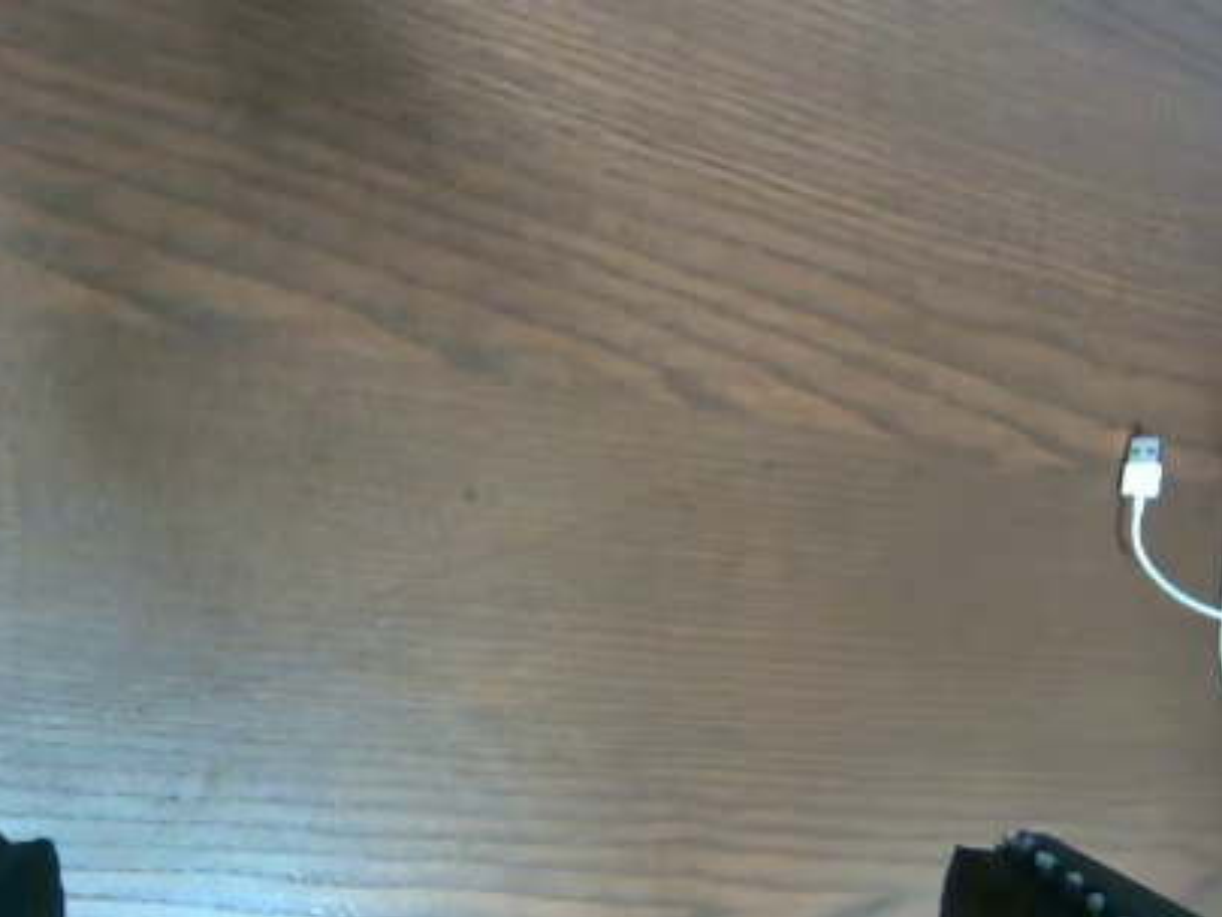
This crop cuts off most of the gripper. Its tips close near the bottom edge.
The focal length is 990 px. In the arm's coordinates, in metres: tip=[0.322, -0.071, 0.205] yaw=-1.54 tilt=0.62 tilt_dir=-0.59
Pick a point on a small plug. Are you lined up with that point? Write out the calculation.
Small plug: pixel (1145, 450)
Spot straight below the gripper: (228, 681)
Offset right in the picture ≈ 0.391 m
Offset up in the picture ≈ 0.093 m
Picture right, in the arm's axes = (cos(yaw), sin(yaw)) = (cos(-1.54), sin(-1.54)) = (0.031, -1.000)
Picture up, in the arm's axes = (-sin(yaw), cos(yaw)) = (1.000, 0.031)
Move = offset right × picture right + offset up × picture up = 0.391 × (0.031, -1.000) + 0.093 × (1.000, 0.031) = (0.105, -0.388) m
New position = tip + move = (0.322, -0.071) + (0.105, -0.388) = (0.427, -0.459) m
Length of the move = √(0.105² + (-0.388)²) = 0.402 m
Lined up (within 0.02 m)? 0.402 ≥ 0.02, so no
